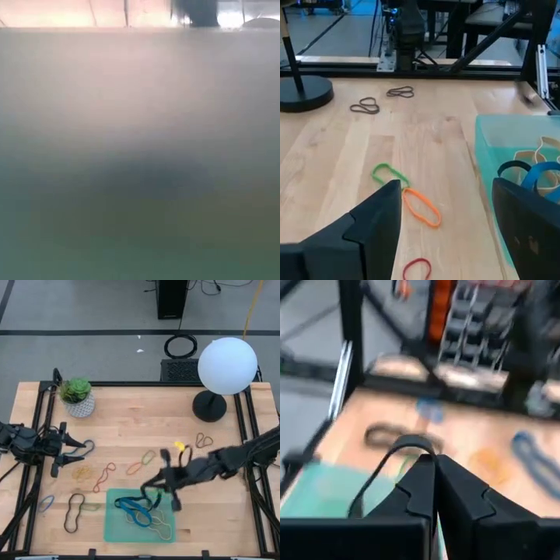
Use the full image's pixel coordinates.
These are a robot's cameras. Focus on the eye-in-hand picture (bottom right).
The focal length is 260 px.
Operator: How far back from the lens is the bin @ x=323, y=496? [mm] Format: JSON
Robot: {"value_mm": 371}
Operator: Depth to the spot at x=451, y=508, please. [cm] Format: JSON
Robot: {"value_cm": 7.8}
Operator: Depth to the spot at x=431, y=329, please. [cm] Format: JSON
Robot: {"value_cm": 237.4}
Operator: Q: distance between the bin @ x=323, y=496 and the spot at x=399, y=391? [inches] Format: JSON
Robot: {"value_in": 11.7}
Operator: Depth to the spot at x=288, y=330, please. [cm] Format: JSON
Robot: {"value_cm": 273.7}
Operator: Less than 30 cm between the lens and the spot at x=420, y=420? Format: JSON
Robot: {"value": false}
